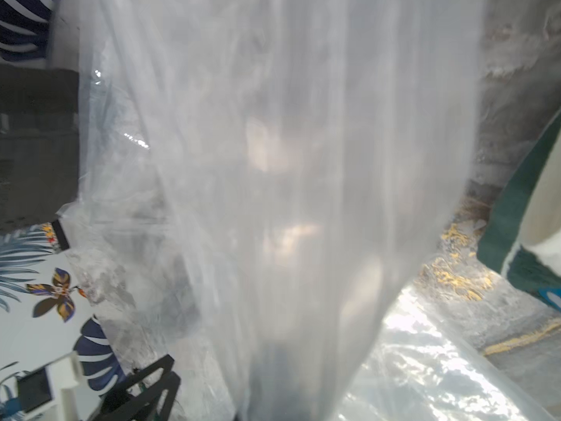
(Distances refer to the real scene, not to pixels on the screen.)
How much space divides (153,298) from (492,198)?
487mm

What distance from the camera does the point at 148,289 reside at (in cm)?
46.1

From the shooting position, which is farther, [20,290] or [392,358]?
[20,290]

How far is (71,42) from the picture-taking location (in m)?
0.399

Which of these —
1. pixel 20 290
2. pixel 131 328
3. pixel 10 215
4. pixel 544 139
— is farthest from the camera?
pixel 20 290

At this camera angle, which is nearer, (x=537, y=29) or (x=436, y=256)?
(x=537, y=29)

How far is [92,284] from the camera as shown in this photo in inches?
24.06

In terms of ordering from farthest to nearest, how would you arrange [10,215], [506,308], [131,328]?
[131,328] > [10,215] > [506,308]

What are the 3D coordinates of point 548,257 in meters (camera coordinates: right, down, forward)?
(0.115, 0.019, 0.112)

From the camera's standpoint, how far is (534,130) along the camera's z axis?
0.147 meters

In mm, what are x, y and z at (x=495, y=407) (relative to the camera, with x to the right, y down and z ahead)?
(161, 137, 194)

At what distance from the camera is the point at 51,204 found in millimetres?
502

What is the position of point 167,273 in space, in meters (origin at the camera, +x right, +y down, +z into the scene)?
(-0.177, 0.092, 0.409)

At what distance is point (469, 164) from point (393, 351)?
0.514 ft

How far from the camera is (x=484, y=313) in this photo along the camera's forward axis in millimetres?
184

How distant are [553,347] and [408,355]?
0.092 m

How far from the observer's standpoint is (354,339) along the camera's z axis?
0.242 metres

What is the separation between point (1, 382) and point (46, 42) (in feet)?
2.179

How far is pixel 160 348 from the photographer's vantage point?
0.494 meters

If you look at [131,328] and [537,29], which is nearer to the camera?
[537,29]

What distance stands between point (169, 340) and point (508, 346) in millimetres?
470

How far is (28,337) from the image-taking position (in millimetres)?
621

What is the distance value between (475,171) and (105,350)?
87.5cm
